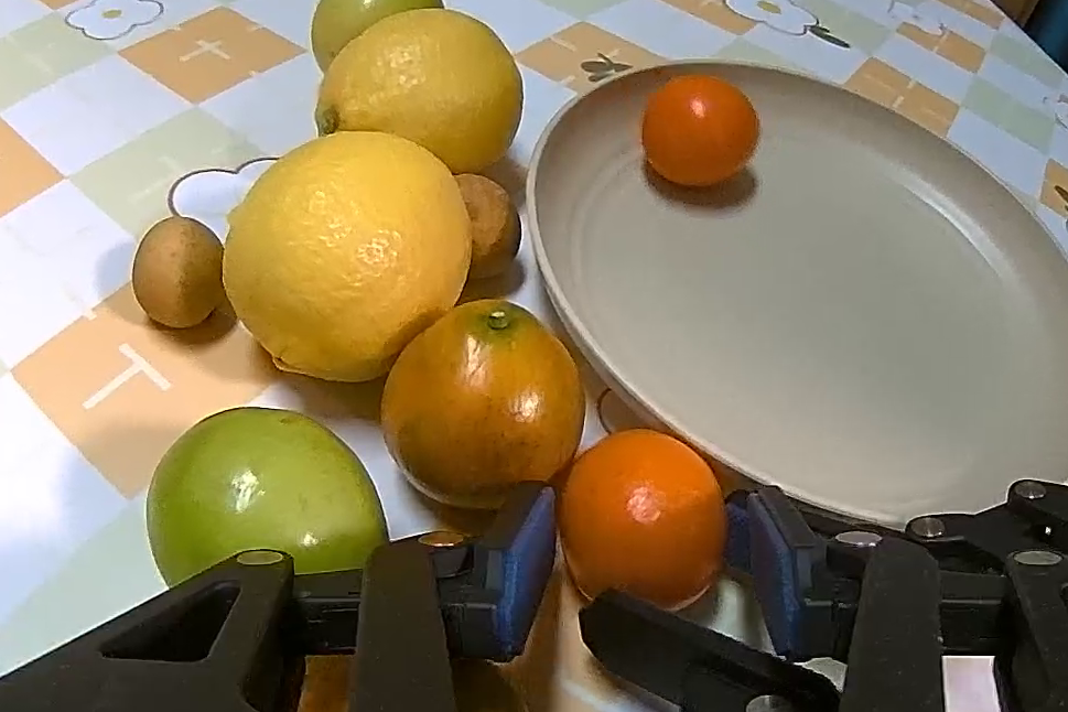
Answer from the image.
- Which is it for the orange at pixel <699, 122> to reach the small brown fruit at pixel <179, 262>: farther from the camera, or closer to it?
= closer
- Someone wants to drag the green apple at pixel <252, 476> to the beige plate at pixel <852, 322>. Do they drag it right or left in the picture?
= right
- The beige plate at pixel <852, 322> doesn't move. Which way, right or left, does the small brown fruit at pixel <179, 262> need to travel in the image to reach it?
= right
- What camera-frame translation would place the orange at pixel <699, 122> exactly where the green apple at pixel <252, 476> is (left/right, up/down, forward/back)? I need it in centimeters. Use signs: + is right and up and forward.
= [-8.3, -8.7, -13.1]
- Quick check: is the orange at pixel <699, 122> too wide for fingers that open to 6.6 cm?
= Nope
